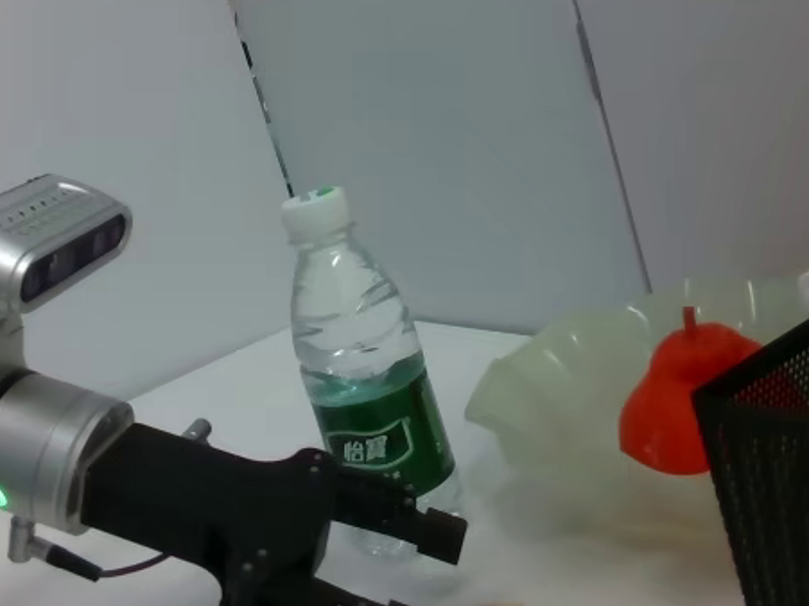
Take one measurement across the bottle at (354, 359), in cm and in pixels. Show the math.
Actual size ≈ 5.9 cm
Opposite edges: (301, 375), (419, 341)
Apparent size = √((419 - 301)² + (375 - 341)²) = 123 px
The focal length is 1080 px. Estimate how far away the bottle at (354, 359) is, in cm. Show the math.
Depth = focal length · actual size / apparent size = 1080 · 5.9 / 123 = 51.8 cm
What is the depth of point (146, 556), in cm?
61.7
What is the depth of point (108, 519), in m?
0.423
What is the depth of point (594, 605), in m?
0.448
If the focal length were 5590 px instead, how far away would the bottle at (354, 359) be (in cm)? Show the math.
Depth = focal length · actual size / apparent size = 5590 · 5.9 / 123 = 268.1 cm
